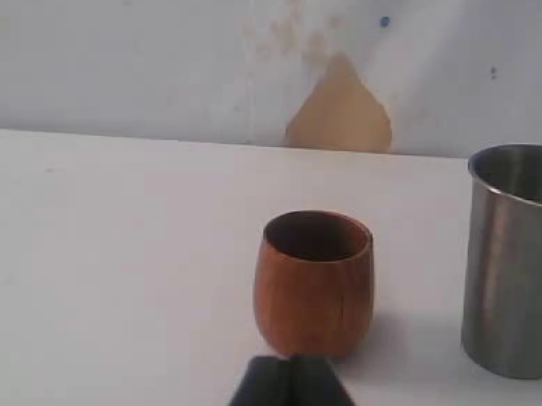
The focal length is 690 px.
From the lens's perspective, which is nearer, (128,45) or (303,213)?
(303,213)

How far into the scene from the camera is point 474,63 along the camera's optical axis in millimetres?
667

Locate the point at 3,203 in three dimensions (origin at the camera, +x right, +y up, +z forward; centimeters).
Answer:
(-22.4, -0.1, 58.3)

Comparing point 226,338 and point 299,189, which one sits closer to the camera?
point 226,338

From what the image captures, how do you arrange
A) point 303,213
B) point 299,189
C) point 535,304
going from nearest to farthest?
point 535,304 < point 303,213 < point 299,189

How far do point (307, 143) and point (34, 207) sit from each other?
0.927ft

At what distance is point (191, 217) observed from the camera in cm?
57.5

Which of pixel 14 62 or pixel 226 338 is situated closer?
pixel 226 338

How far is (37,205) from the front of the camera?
58.3cm

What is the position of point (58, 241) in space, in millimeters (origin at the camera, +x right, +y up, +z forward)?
(-163, -30, 530)

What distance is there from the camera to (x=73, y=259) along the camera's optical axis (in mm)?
506

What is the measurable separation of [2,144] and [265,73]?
27.3 centimetres

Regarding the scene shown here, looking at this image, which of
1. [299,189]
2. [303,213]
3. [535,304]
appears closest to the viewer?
[535,304]

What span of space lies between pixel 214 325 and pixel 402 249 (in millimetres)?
176

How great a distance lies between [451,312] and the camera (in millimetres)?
462

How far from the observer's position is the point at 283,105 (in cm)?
70.2

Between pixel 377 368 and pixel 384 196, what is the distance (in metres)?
0.25

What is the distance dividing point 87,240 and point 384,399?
26.7 centimetres

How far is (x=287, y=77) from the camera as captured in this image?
687mm

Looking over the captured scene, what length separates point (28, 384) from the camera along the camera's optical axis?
38.7cm

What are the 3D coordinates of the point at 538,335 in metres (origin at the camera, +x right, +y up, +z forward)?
(0.147, -0.073, 0.380)

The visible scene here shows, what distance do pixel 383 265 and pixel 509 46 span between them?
0.28 metres

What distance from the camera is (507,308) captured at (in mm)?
377
